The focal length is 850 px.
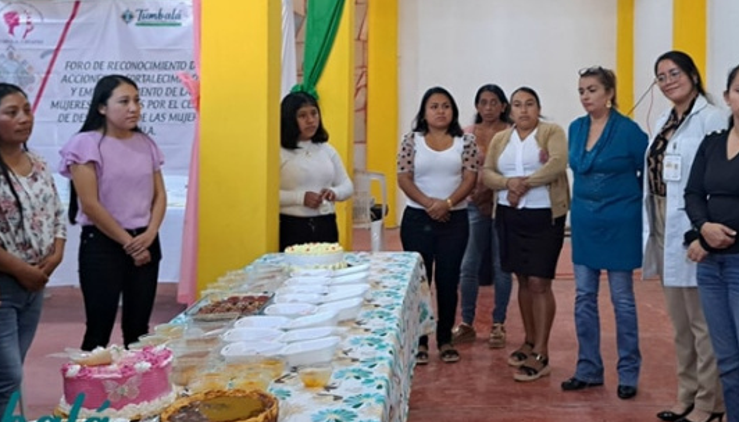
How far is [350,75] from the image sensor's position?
6156 mm

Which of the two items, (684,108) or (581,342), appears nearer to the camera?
(684,108)

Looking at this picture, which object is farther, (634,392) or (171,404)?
(634,392)

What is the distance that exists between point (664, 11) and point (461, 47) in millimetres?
2458

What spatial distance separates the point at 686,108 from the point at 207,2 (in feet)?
6.29

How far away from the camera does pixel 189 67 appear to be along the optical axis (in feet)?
17.7

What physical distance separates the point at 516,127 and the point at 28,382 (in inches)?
98.6

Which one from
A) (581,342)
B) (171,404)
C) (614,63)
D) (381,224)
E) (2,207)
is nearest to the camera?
(171,404)

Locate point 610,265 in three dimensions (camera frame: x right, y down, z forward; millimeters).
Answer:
(1000, 228, 3453)

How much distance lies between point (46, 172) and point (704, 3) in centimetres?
521

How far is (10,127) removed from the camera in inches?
99.5

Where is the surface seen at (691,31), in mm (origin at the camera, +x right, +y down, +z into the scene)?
(2425, -1359, 6260)

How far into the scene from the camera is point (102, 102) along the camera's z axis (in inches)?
117

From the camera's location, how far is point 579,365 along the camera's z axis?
12.1 ft

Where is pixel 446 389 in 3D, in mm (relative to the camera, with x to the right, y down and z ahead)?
(343, 795, 3741)

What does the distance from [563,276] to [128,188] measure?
14.5 feet

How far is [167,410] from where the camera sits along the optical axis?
146 cm

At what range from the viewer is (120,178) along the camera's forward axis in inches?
118

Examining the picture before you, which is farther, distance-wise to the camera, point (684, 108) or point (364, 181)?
point (364, 181)

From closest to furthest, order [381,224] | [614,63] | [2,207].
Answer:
[2,207], [381,224], [614,63]

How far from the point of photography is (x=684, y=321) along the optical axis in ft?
10.4

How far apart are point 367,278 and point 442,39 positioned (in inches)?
274

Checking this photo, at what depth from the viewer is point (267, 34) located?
3.44m
